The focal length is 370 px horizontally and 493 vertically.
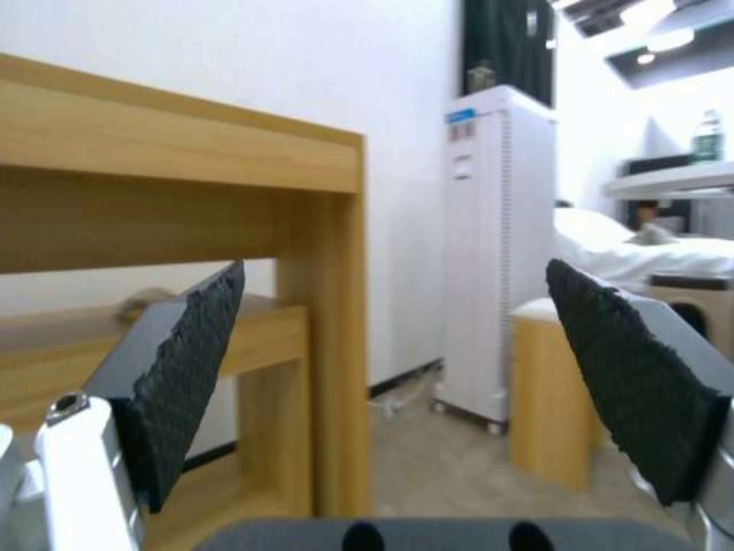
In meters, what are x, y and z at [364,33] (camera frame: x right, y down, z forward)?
(-0.026, -0.822, 1.697)

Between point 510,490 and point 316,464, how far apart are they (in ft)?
2.038

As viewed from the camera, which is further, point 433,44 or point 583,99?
point 583,99

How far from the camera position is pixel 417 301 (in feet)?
6.696

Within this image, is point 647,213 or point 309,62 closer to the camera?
point 309,62

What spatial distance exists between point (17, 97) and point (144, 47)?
0.776 m

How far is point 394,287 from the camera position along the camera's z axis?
1.908 meters

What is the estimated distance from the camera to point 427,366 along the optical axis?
7.050 feet

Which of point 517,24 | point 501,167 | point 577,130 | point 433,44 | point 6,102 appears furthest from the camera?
point 577,130

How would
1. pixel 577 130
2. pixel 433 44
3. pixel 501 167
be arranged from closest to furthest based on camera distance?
1. pixel 501 167
2. pixel 433 44
3. pixel 577 130

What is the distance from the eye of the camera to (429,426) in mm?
1537

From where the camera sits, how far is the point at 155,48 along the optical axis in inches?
43.75

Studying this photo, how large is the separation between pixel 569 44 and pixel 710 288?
8.086 feet

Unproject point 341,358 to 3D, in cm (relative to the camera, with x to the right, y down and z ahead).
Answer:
(-6.7, 15.4, 87.4)

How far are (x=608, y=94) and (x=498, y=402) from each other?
13.470 ft

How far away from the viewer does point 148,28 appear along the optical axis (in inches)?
43.17

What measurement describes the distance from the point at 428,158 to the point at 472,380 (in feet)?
3.253

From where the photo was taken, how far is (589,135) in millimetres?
3810

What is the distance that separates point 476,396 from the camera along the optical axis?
1.494 m

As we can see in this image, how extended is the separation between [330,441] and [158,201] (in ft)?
1.929

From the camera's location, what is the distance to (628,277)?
6.847ft

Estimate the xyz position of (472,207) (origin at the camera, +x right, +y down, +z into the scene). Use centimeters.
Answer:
(40.1, -18.7, 144.9)

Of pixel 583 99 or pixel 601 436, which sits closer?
pixel 601 436
